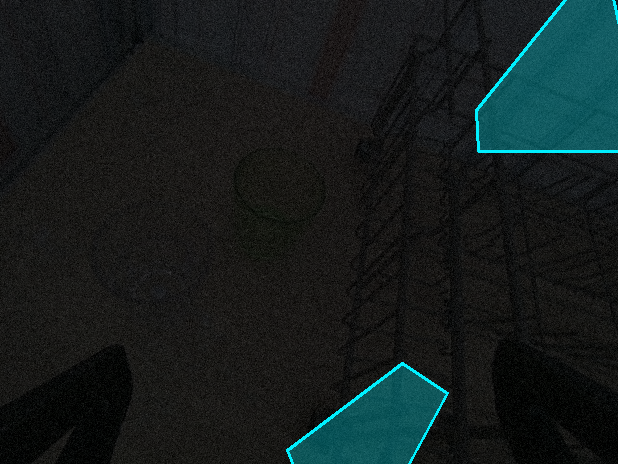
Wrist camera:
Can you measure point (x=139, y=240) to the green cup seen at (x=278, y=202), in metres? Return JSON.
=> {"value_m": 0.154}
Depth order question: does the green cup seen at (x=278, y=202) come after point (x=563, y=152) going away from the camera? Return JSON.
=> {"value": false}
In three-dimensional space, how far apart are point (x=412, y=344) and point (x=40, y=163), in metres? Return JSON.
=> {"value_m": 0.425}
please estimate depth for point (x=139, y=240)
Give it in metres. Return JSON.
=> {"value_m": 0.320}
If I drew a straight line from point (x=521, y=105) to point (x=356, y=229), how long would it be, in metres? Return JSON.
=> {"value_m": 0.315}
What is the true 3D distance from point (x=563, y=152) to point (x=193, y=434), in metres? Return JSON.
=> {"value_m": 0.623}
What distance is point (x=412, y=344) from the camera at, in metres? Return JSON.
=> {"value_m": 0.389}
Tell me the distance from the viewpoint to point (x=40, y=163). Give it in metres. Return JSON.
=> {"value_m": 0.380}
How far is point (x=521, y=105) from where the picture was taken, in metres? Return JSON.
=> {"value_m": 0.529}
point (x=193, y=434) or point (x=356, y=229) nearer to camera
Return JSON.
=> {"value": "point (x=193, y=434)"}
